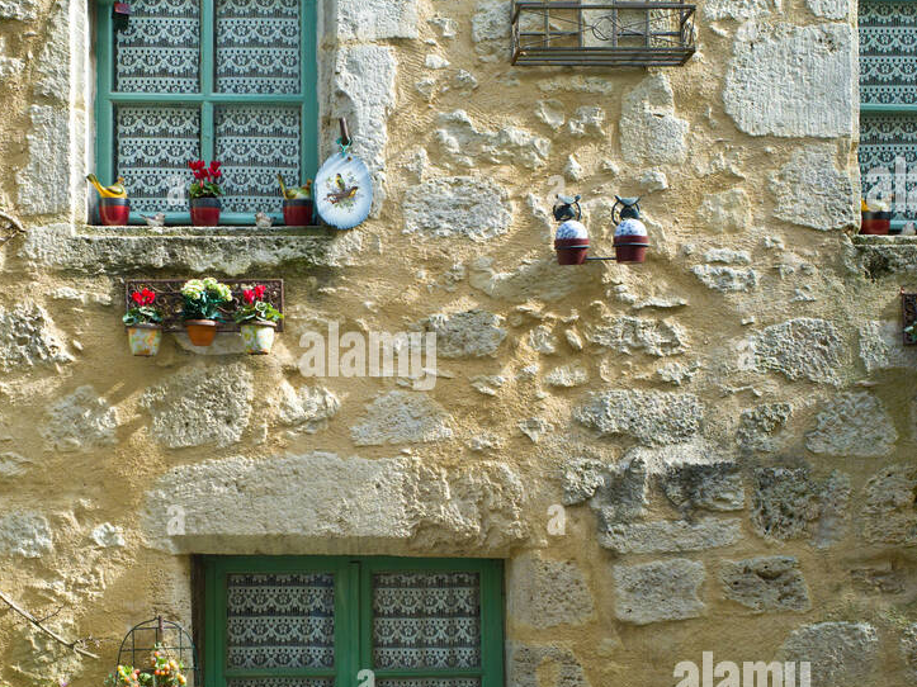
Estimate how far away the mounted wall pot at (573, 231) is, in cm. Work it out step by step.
Edges: (569, 198), (572, 265)
Physical span ~ 19.7 cm
Span in pixels = sqrt((572 - 569)**2 + (265 - 198)**2) = 67 px
Focal length ~ 1230 px
Depth = focal length * physical span / span in pixels = 1230 * 19.7 / 67 = 361.7 cm
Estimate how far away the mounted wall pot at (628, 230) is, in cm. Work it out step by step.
Edges: (629, 198), (630, 263)
Physical span ~ 19.3 cm
Span in pixels = sqrt((630 - 629)**2 + (263 - 198)**2) = 65 px
Depth = focal length * physical span / span in pixels = 1230 * 19.3 / 65 = 365.2 cm
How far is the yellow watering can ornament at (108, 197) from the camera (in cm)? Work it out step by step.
Edges: (93, 174), (109, 226)
Physical span ~ 16.9 cm
Span in pixels = sqrt((109 - 93)**2 + (226 - 174)**2) = 54 px
Depth = focal length * physical span / span in pixels = 1230 * 16.9 / 54 = 384.9 cm
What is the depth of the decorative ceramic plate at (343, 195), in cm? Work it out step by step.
Edges: (341, 151), (341, 229)
Physical span ~ 23.5 cm
Span in pixels = 229 - 151 = 78 px
Depth = focal length * physical span / span in pixels = 1230 * 23.5 / 78 = 370.6 cm
